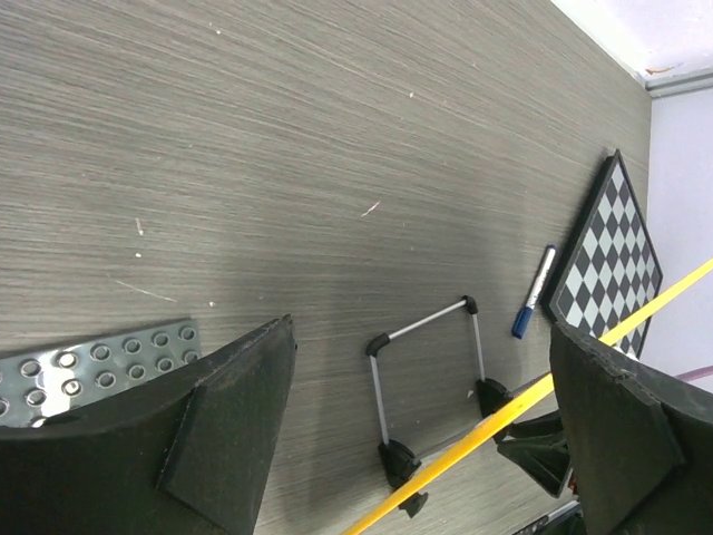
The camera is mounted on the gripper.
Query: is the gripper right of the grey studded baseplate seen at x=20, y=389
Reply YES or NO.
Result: YES
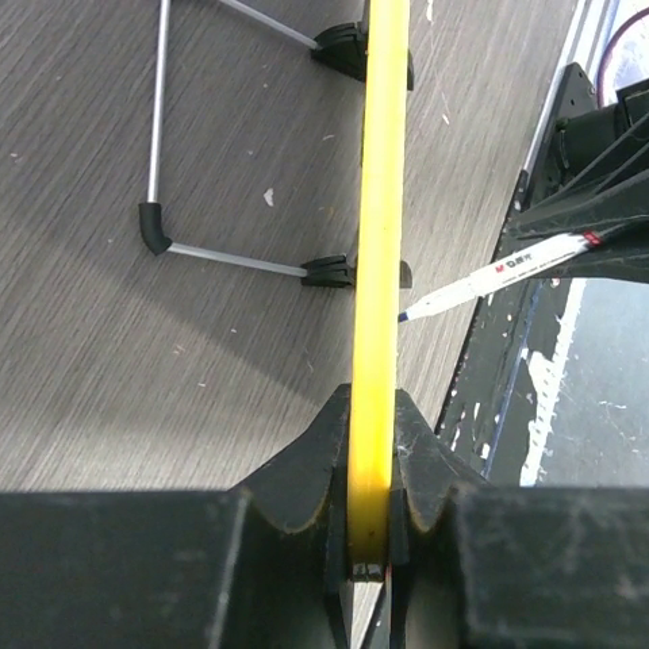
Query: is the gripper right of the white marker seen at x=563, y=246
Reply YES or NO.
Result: NO
